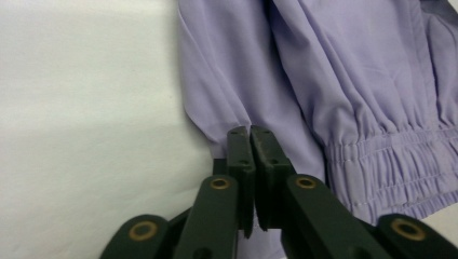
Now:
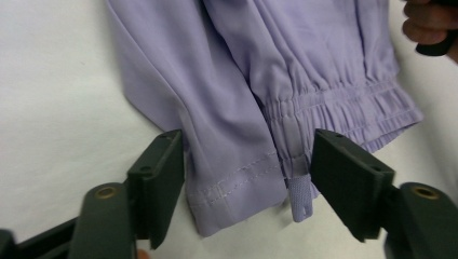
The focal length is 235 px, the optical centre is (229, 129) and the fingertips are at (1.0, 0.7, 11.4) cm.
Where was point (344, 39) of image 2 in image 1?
[413, 78]
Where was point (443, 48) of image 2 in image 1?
out of view
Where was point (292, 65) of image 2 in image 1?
[359, 110]
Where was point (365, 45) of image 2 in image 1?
[439, 84]
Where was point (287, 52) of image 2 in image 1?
[355, 96]
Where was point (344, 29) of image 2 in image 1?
[414, 68]
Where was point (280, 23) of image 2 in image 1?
[347, 64]
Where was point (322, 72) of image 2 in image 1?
[390, 114]
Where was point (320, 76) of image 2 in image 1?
[387, 117]
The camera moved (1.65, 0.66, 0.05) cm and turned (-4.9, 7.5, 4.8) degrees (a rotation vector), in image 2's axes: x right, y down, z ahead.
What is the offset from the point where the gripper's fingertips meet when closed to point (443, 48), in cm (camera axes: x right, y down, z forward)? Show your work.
Match in image 1: out of view, so can't triangulate
Estimated depth ≈ 20.2 cm
Right of the camera ≈ 18.6 cm
Down from the camera ≈ -7.1 cm
Offset = (right, down, depth) - fingertips = (18.6, -7.1, 20.2) - (1.0, 0.7, 11.4) = (17.6, -7.8, 8.8) cm
Would closing now pinch that exact spot? no
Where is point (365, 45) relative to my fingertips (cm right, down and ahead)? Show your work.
Match in image 1: (439, 84)
Lens distortion: small
With the camera's turn undone = (439, 84) rotated by (4.9, -7.5, -4.8) degrees = (388, 53)
Parallax in x = 388 - 365 = 23 px
Pixels from centre = 388 - 229 = 159 px
Depth = (focal length * move right - pixels from centre * move ahead) / parallax = (235 * 1.65 - 159 * 0.05) / 23 = (387.75 - 7.95) / 23 = 379.8 / 23 = 16.5 cm
Right of the camera ≈ 9.7 cm
Down from the camera ≈ -6.0 cm
Offset = (right, down, depth) - fingertips = (9.7, -6.0, 16.5) - (1.0, 0.7, 11.4) = (8.7, -6.7, 5.1) cm
Would closing now pinch that exact spot? no
